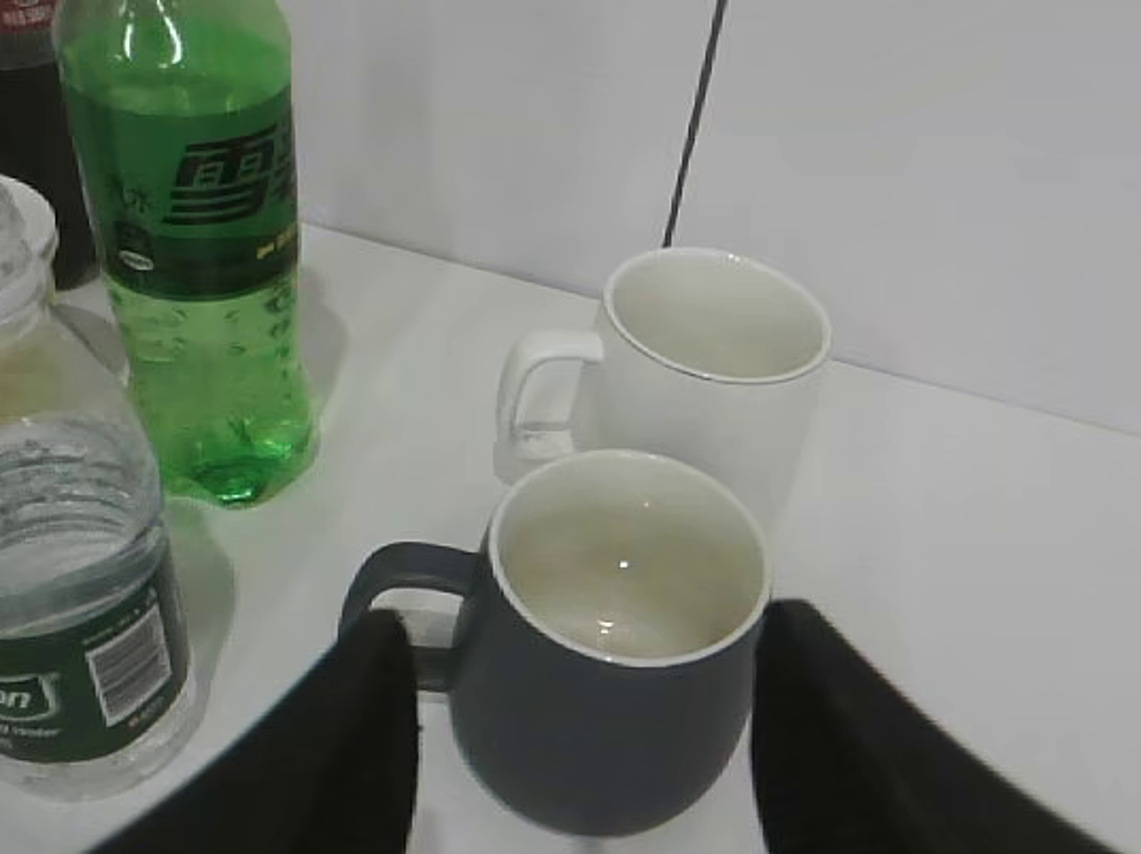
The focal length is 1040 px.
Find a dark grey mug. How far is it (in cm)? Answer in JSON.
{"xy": [593, 668], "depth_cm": 24.2}
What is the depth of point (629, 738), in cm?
25.4
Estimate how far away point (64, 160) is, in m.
0.385
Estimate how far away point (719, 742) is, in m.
0.275
